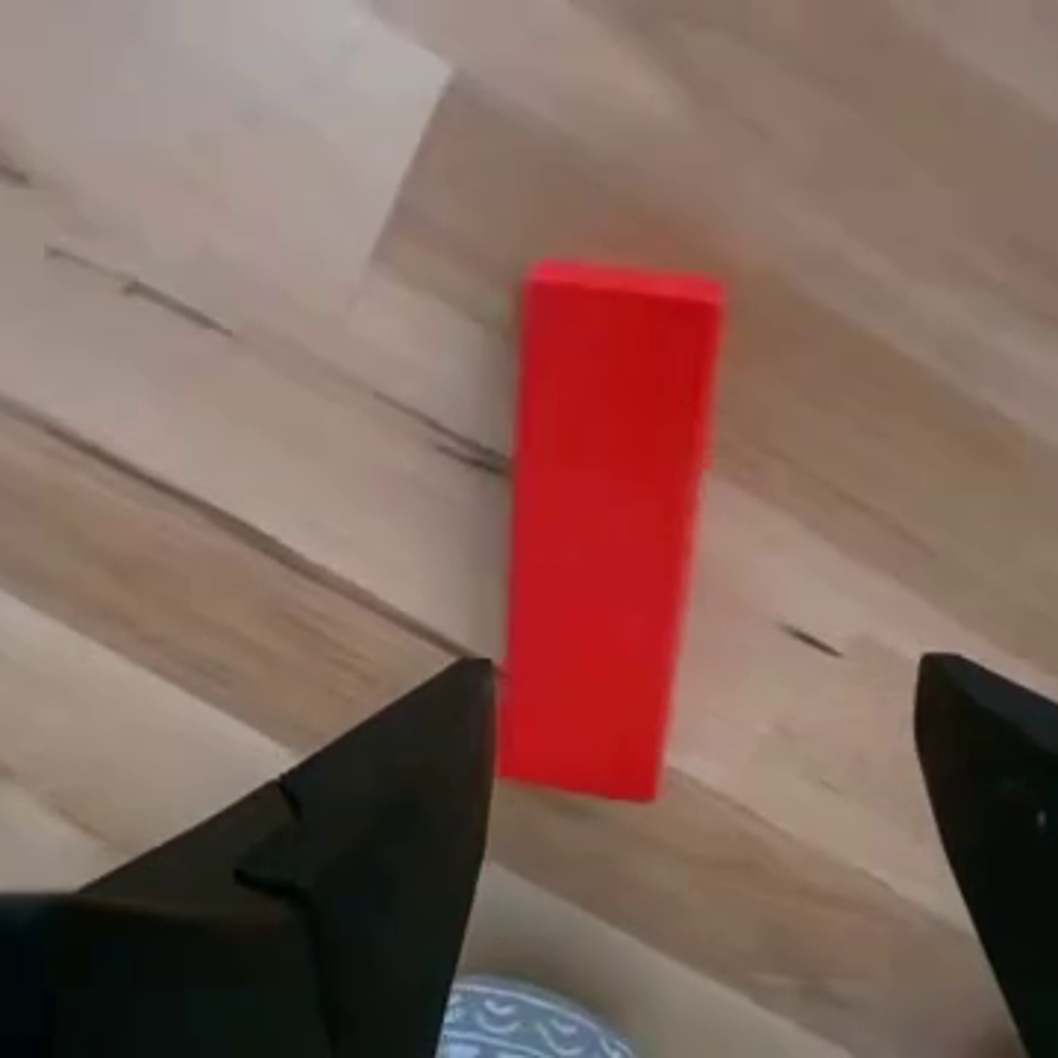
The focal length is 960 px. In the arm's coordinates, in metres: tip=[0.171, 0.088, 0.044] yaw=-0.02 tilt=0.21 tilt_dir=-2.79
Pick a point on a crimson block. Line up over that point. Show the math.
Crimson block: at (606, 530)
Where the gripper would land: (757, 492)
Offset right in the picture ≈ -0.022 m
Offset up in the picture ≈ 0.001 m
Picture right, in the arm's axes = (cos(yaw), sin(yaw)) = (cos(-0.02), sin(-0.02)) = (1.000, -0.020)
Picture up, in the arm's axes = (-sin(yaw), cos(yaw)) = (0.020, 1.000)
Move = offset right · picture right + offset up · picture up = -0.022 · (1.000, -0.020) + 0.001 · (0.020, 1.000) = (-0.022, 0.001) m
New position = tip + move = (0.171, 0.088) + (-0.022, 0.001) = (0.149, 0.089) m
Distance to move = √((-0.022)² + 0.001²) = 0.022 m
Lined up already (within 0.02 m)? 0.022 ≥ 0.02, so no
